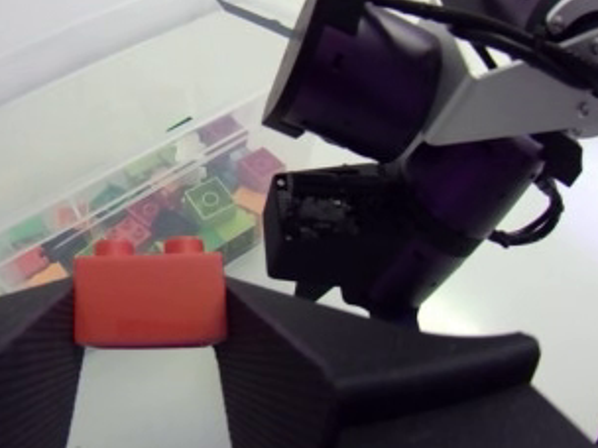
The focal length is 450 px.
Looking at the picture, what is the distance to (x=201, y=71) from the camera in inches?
16.12

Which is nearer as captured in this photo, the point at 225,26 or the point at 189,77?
the point at 225,26

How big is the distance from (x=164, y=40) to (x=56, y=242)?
0.237 metres

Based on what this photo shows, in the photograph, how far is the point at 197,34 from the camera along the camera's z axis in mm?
382

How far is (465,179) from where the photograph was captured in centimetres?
18.3

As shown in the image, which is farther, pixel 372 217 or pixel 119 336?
pixel 372 217

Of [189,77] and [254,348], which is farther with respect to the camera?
[189,77]

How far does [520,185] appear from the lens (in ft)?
0.605

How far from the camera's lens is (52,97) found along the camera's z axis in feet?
1.009

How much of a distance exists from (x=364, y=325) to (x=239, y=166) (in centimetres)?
22.4

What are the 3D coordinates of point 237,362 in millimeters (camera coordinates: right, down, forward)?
(-11, 29, 88)

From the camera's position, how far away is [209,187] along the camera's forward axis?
0.898 feet

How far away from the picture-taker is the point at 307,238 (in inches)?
7.55

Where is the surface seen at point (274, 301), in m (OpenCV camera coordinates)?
(-0.004, 0.015, 0.086)

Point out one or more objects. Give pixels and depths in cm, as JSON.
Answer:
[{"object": "red brick", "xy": [150, 297], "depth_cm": 9.2}]

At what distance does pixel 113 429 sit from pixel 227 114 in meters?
0.228

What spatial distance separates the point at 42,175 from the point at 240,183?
0.606 ft

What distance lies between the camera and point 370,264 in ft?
0.696
